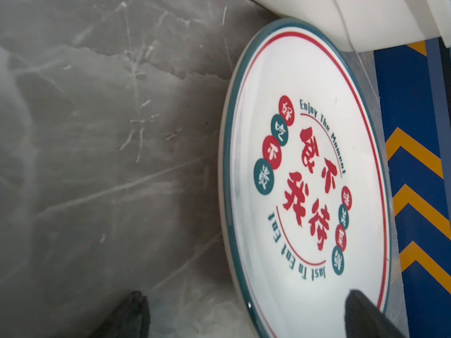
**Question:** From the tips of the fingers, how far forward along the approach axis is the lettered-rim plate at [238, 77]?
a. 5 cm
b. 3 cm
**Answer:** a

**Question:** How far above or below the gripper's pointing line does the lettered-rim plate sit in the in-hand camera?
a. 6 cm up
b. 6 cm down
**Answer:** a

